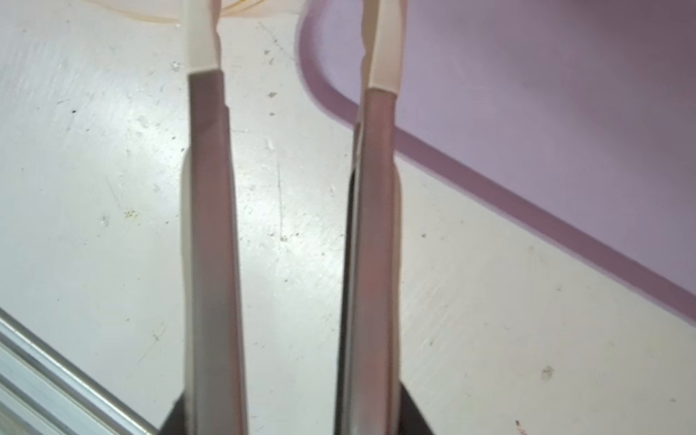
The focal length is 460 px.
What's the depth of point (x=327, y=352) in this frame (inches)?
11.0
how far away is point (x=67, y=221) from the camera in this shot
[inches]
10.6
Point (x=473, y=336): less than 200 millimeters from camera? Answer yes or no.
no
